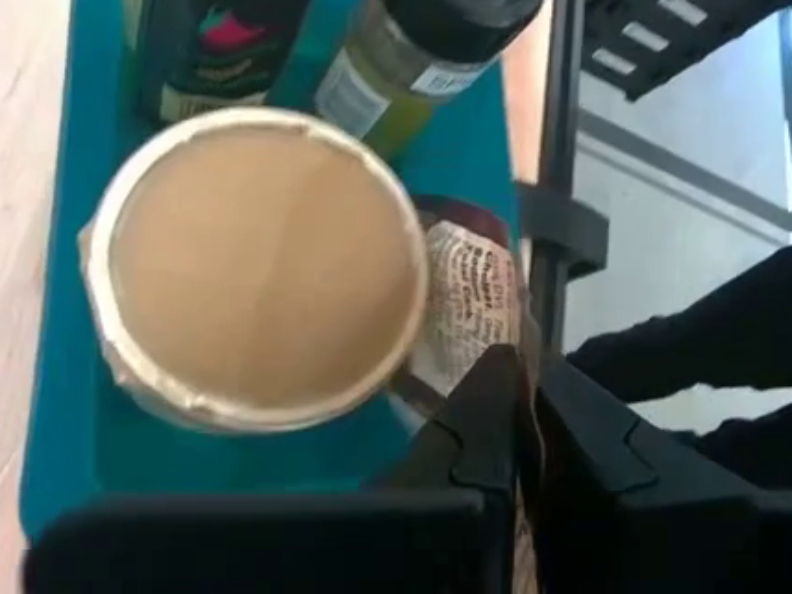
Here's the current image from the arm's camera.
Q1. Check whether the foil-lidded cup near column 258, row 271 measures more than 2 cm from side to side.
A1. yes

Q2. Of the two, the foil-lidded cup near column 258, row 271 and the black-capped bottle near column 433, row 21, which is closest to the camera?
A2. That's the foil-lidded cup.

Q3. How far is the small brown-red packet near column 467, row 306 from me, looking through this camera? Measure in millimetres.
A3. Estimated at 113 mm.

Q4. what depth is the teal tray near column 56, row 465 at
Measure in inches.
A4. Its depth is about 4.7 in.

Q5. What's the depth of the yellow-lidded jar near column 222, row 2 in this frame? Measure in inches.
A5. 5.4 in from the camera.

